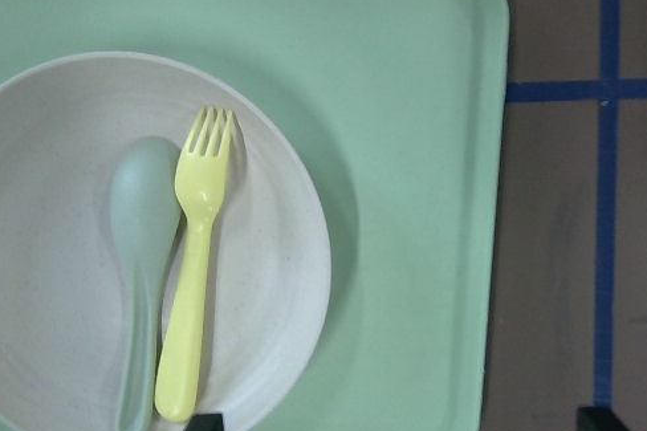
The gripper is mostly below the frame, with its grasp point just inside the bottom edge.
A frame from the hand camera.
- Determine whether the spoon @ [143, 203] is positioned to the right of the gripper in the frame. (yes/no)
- No
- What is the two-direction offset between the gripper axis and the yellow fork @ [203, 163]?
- Left: 84mm and up: 64mm
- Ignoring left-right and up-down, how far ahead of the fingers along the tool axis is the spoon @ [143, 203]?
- 153mm
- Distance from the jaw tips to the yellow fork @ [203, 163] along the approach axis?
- 141mm
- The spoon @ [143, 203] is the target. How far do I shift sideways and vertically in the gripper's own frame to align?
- Left: 118mm and up: 43mm
